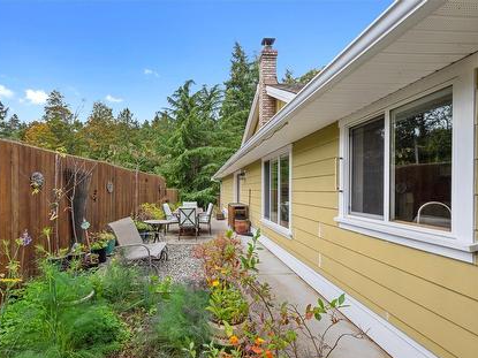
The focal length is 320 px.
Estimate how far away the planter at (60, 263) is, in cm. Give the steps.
Endpoints: (48, 260), (70, 260)
Actual size ≈ 33.1 cm
Size in the image = 70 - 48 = 22 px
Distance from the camera = focal length × actual size / size in the image = 320 × 33.1 / 22 = 481.5 cm
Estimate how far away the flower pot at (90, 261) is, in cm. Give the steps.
Endpoints: (82, 262), (99, 262)
Actual size ≈ 28.1 cm
Size in the image = 99 - 82 = 17 px
Distance from the camera = focal length × actual size / size in the image = 320 × 28.1 / 17 = 528.9 cm
